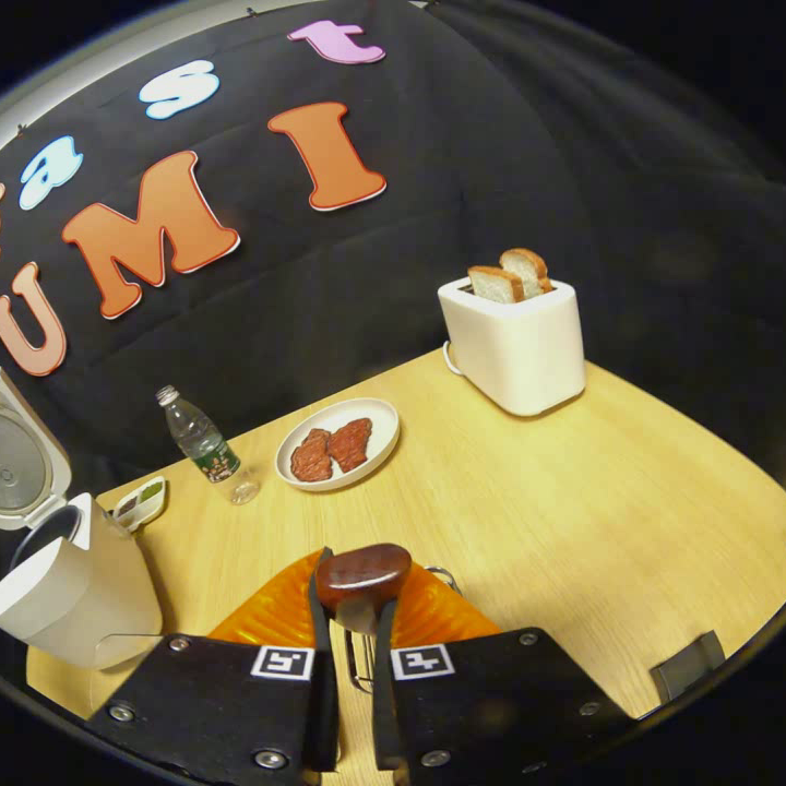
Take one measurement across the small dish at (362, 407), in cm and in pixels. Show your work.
Real span ≈ 19.9 cm
Opposite edges: (279, 476), (398, 416)
Apparent span = √((398 - 279)² + (476 - 416)²) = 133 px
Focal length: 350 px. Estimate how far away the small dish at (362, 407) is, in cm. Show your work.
Distance from the camera = focal length × real span / apparent span = 350 × 19.9 / 133 = 52.4 cm
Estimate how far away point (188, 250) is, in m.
0.578
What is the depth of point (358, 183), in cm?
56.1
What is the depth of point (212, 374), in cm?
71.3
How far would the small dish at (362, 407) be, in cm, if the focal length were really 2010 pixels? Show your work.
Distance from the camera = focal length × real span / apparent span = 2010 × 19.9 / 133 = 300.7 cm
